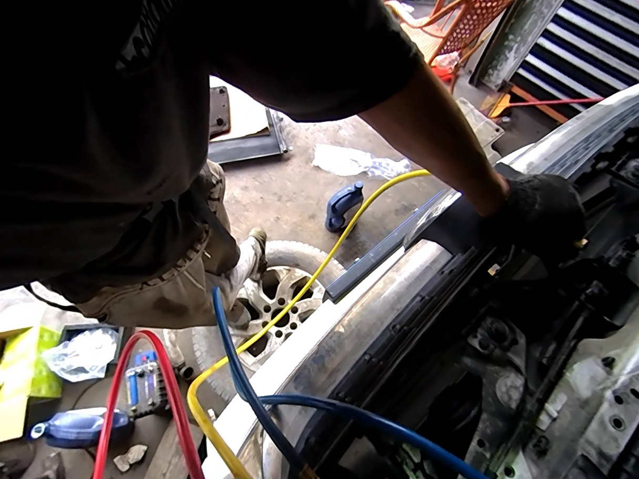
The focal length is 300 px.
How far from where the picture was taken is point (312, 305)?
4.001 ft

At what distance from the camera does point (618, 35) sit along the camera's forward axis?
125.7 centimetres

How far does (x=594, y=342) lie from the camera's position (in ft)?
1.145

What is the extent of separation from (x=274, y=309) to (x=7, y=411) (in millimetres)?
917

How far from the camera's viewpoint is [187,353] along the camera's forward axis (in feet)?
4.141

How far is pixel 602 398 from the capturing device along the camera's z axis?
31.7 cm

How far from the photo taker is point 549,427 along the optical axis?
31.9 centimetres

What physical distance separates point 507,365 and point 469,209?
0.605 ft

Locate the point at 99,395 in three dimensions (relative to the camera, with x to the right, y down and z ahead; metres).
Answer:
(-0.838, 0.594, 1.159)

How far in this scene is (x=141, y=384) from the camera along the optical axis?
1.077 metres

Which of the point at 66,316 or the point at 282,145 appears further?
the point at 282,145

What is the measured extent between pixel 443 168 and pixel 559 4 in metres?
1.825

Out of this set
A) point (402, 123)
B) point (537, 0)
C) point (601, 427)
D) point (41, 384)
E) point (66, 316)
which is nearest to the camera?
point (402, 123)

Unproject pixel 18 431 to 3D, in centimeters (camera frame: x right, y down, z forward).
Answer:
(-96.8, 61.8, 98.1)

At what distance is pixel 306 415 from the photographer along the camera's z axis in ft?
1.136

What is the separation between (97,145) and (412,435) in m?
0.336

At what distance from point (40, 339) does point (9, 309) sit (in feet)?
0.694

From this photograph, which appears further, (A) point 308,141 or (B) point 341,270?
(A) point 308,141

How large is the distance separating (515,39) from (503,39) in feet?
0.229

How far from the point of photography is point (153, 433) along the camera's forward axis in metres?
1.160

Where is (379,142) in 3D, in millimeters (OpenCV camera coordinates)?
(344, -558, 1756)

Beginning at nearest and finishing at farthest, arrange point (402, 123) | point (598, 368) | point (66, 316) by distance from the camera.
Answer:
point (402, 123)
point (598, 368)
point (66, 316)

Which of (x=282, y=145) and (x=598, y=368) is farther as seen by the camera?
(x=282, y=145)
